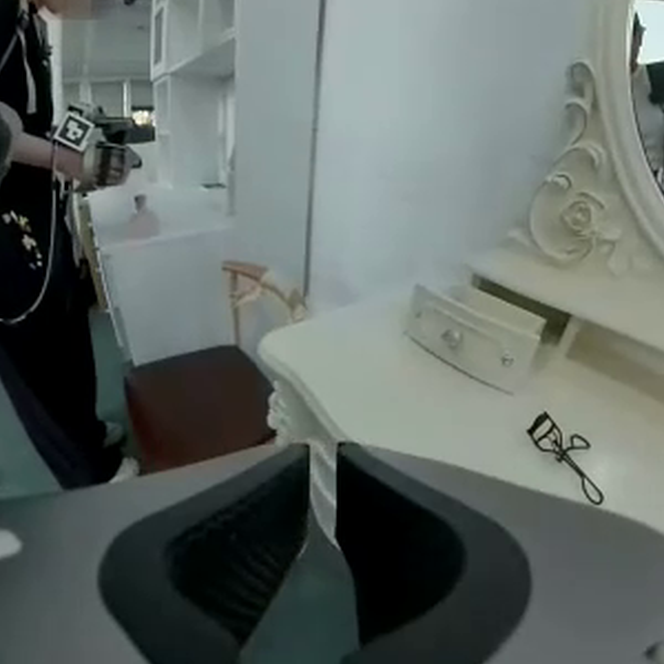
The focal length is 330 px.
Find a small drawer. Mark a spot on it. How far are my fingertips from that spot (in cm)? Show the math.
Where the fingertips would meet: pixel (307, 447), depth: about 10.7 cm
Small drawer: pixel (492, 350), depth: about 36.2 cm
Ahead = object depth - fingertip depth = 36.2 - 10.7 = 25.5 cm
Right of the fingertips: about 19.8 cm
Down from the fingertips: about 1.7 cm
Total distance = sqrt(ahead^2 + right^2 + down^2) = sqrt(25.5^2 + 19.8^2 + 1.7^2) = 32.3 cm
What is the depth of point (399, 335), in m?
0.468
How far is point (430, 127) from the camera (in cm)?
66.3
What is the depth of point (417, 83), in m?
0.658
